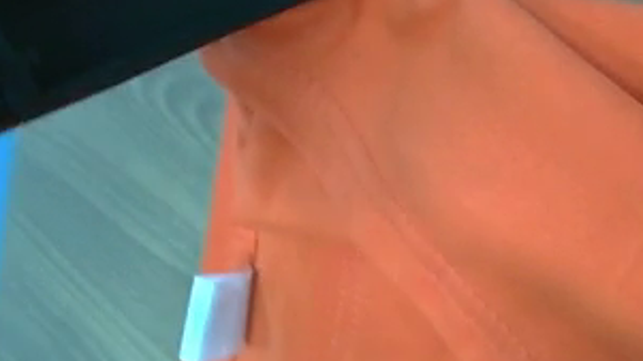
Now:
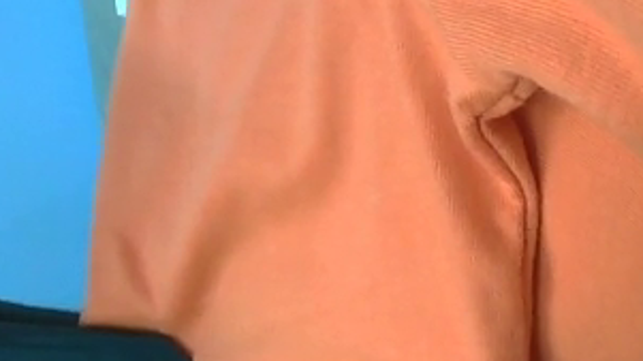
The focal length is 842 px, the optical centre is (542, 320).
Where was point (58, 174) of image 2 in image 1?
out of view
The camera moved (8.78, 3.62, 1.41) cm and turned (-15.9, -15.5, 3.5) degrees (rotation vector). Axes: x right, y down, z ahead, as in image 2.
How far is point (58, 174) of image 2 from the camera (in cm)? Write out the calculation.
Same point in image 1: out of view, so can't triangulate
Estimated depth: about 54.5 cm
